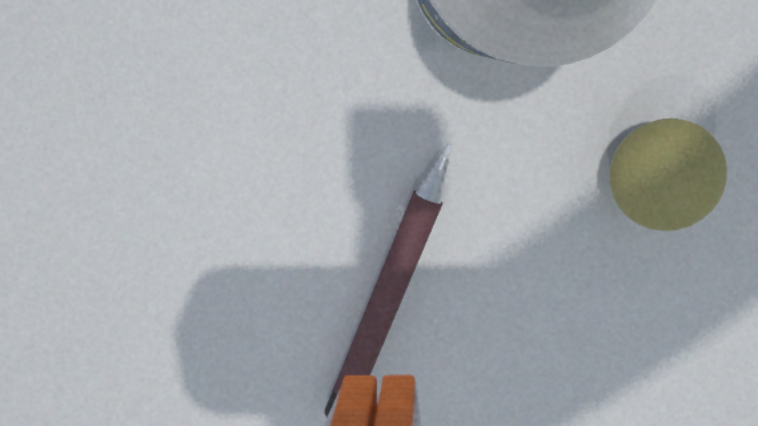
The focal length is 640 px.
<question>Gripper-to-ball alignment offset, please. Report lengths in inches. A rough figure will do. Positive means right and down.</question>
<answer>(3, -1)</answer>
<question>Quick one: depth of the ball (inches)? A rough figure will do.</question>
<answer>8</answer>
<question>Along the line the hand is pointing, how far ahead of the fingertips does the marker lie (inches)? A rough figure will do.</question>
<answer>5</answer>
